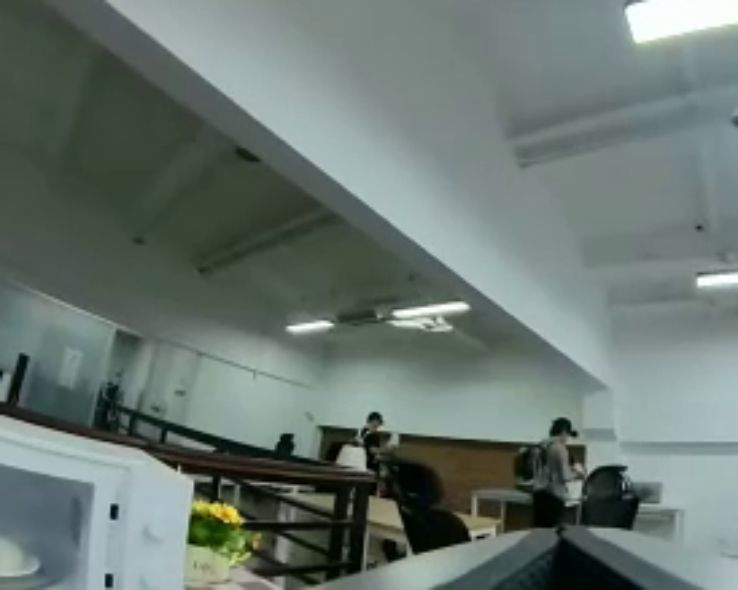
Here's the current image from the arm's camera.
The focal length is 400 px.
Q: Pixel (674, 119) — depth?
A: Roughly 2064 millimeters
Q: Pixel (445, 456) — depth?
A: Roughly 5119 millimeters
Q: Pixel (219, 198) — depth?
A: Roughly 4405 millimeters
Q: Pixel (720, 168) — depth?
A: Roughly 2222 millimeters
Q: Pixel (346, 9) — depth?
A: Roughly 1896 millimeters
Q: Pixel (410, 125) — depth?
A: Roughly 2185 millimeters
